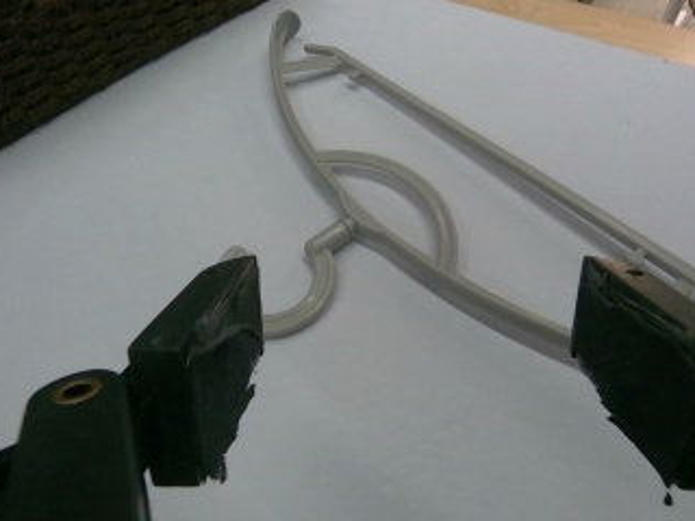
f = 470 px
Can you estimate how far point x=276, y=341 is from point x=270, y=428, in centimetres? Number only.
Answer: 4.2
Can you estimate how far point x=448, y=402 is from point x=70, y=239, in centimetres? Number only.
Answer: 23.2
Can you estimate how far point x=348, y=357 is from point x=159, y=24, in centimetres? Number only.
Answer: 31.8
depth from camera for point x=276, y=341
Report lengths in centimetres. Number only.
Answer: 23.1
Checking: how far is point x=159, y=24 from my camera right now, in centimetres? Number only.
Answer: 38.1
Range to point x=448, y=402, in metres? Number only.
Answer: 0.204
